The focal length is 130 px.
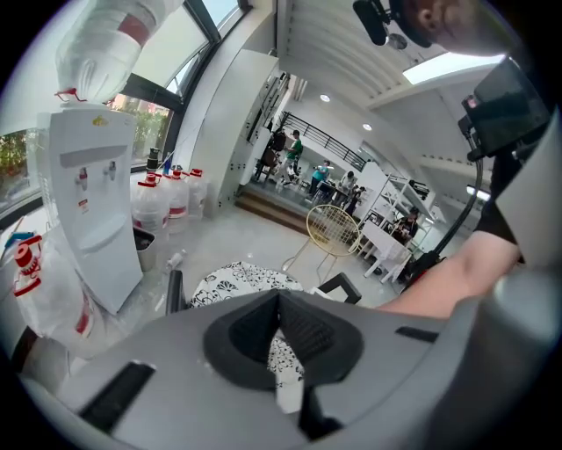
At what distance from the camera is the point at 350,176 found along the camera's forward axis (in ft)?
13.181

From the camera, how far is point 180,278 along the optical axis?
0.174 m

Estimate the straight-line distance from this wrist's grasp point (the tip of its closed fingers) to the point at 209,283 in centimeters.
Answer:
34.1

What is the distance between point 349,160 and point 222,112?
209.56 inches

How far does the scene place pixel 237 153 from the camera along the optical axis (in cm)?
129.4

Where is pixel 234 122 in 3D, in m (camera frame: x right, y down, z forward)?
(-0.420, -0.970, 1.023)

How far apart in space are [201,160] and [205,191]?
0.320 meters

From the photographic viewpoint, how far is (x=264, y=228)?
184.3cm

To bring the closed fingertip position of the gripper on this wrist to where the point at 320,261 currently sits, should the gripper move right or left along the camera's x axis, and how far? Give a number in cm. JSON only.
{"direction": "right", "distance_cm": 55.0}

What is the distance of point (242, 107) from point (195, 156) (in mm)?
668

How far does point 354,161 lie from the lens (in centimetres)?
476.5

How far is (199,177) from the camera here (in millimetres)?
1096

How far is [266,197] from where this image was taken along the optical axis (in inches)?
94.33

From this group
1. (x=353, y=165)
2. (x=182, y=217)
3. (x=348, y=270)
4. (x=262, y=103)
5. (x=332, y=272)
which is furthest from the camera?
(x=353, y=165)

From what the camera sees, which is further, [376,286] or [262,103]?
[376,286]

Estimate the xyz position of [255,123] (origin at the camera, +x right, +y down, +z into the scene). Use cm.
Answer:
(-27.8, -115.1, 125.8)

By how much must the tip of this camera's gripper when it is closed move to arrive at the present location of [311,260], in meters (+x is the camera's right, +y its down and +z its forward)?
(0.406, 0.401, 1.592)

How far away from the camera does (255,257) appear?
1276mm

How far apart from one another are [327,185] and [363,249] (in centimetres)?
223.4

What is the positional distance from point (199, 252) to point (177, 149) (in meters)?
1.103

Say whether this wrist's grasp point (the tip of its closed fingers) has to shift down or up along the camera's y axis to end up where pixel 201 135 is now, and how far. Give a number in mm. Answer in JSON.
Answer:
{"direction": "up", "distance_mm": 943}

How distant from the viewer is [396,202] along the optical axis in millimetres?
2219

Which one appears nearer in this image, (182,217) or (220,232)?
(182,217)

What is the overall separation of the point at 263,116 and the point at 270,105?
23.6 centimetres

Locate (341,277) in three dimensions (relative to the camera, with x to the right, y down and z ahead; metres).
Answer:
(0.214, 0.179, 0.425)

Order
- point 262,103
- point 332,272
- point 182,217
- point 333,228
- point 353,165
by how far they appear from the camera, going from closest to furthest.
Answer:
point 182,217 → point 262,103 → point 332,272 → point 333,228 → point 353,165
